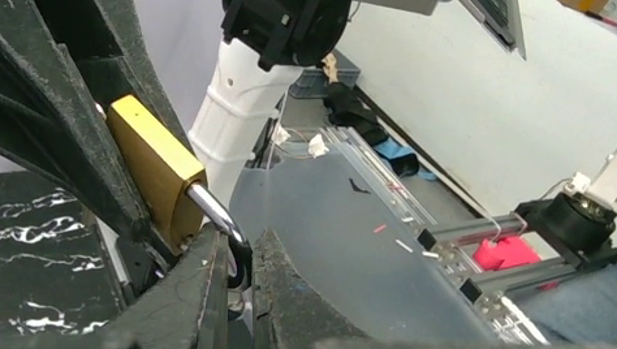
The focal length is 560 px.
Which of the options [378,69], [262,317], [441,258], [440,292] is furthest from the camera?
[378,69]

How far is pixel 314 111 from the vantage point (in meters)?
2.823

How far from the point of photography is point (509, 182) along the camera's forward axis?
8.169 feet

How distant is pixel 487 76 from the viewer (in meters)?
2.524

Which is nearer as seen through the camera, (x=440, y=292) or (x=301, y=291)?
(x=301, y=291)

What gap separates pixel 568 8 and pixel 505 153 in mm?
615

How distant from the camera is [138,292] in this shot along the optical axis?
2.089 feet

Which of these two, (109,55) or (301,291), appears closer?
(301,291)

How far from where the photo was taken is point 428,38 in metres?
2.733

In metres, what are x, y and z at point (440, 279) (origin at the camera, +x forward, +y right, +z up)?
(0.900, 0.201, -0.161)

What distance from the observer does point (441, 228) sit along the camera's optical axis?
977mm

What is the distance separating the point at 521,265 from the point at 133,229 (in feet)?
3.081

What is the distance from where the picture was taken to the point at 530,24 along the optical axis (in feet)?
7.749

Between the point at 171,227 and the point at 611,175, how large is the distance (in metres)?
1.040

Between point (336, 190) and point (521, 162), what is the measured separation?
1.683 metres

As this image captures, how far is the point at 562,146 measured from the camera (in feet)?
7.564

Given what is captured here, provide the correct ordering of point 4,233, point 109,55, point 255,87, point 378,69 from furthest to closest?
point 378,69 → point 4,233 → point 255,87 → point 109,55

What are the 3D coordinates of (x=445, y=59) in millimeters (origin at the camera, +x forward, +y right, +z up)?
(2677, 626, 534)

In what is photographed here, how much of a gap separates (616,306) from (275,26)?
86.4 cm

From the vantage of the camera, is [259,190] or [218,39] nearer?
[218,39]

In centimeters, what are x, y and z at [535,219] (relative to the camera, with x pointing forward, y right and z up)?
(109.3, 41.5, -8.2)

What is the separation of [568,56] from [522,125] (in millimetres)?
318

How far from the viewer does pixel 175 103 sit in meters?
0.839
